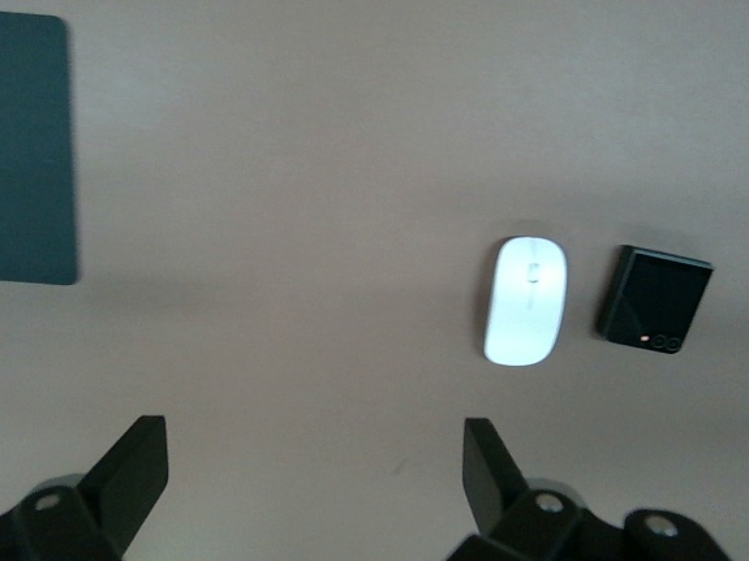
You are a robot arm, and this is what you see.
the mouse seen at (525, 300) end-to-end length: 110 millimeters
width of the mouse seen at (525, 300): 60 millimeters
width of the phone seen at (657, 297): 76 millimeters
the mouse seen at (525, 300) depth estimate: 403 millimeters
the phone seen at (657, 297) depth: 416 millimeters
